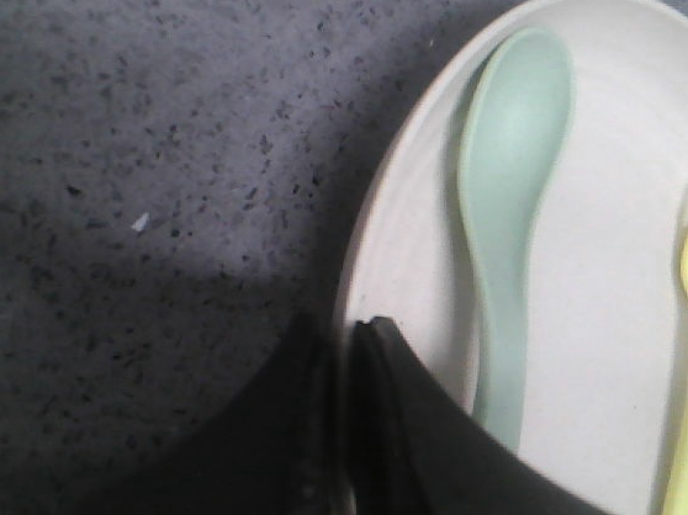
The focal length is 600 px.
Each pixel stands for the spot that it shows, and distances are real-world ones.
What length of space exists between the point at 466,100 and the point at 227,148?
2.62 inches

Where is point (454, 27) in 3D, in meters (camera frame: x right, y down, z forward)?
(0.034, -0.071, 0.184)

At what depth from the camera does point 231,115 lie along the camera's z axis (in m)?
0.14

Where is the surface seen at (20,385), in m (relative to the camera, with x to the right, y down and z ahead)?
(-0.061, 0.024, 0.118)

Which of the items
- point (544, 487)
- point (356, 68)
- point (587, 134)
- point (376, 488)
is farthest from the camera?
point (587, 134)

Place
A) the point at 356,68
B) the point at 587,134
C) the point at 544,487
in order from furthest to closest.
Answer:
the point at 587,134 > the point at 356,68 > the point at 544,487

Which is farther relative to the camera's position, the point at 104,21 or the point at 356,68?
the point at 356,68

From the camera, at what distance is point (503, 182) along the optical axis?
0.17 m

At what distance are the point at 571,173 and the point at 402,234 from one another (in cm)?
6.9

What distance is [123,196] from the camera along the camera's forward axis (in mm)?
128

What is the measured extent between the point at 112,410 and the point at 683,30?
193 millimetres

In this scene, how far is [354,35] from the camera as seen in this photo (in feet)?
0.53

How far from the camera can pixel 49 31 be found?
0.396 ft

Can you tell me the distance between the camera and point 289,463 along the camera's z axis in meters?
0.07

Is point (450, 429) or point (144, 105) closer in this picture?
point (450, 429)

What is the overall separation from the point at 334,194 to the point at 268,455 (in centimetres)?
9.4

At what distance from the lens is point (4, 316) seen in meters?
0.12

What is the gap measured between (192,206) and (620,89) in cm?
14.6

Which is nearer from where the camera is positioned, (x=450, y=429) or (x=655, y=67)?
(x=450, y=429)

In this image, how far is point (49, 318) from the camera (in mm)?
120

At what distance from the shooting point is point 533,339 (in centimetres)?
18.0

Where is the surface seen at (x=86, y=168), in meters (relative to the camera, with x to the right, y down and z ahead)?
(-0.053, -0.018, 0.124)
